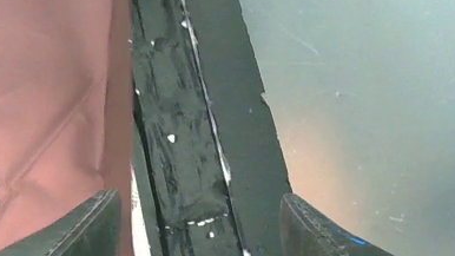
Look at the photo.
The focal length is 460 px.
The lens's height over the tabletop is 38.6 cm.
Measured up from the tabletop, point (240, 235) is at 0.0 cm.
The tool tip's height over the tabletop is 23.9 cm.
